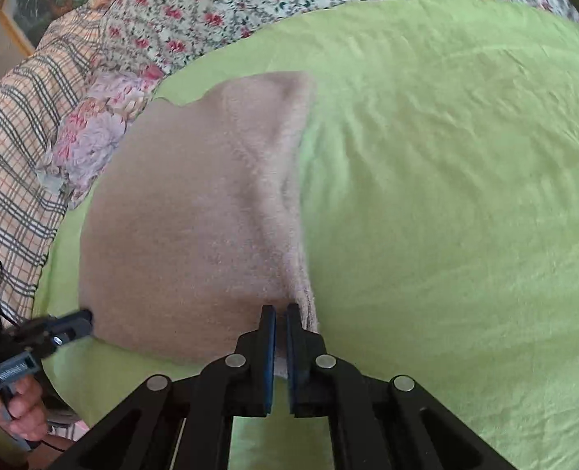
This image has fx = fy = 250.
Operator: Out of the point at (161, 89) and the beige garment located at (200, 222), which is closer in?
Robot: beige garment located at (200, 222)
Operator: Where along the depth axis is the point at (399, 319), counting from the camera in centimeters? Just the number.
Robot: 9.8
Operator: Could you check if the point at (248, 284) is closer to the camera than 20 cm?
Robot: Yep.
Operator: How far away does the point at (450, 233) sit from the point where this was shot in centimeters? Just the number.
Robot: 10.5
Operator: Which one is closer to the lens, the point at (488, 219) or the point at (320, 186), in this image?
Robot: point at (488, 219)
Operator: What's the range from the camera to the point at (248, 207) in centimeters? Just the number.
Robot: 13.7
